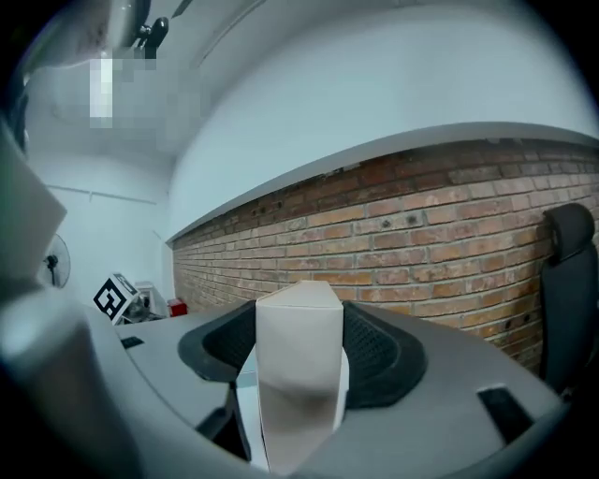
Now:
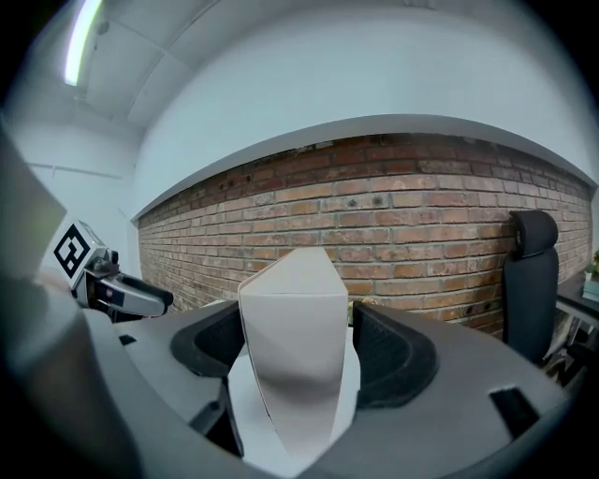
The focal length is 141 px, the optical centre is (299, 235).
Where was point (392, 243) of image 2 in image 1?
[430, 263]
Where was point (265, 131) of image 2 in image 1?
[293, 160]
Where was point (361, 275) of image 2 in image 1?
[399, 297]
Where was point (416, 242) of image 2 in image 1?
[453, 259]
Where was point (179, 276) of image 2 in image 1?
[213, 296]
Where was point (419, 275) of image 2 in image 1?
[458, 293]
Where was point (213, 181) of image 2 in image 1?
[246, 208]
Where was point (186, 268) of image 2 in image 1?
[221, 289]
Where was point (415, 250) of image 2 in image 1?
[452, 267]
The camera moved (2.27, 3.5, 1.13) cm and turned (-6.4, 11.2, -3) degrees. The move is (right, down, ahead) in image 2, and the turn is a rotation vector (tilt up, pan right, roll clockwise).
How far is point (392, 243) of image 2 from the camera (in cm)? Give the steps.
Same point in image 1: (430, 263)
Lens distortion: too large to triangulate
Depth ≈ 41.6 cm
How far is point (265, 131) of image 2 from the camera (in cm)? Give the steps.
Same point in image 1: (293, 160)
Lens distortion: too large to triangulate
Depth ≈ 42.5 cm
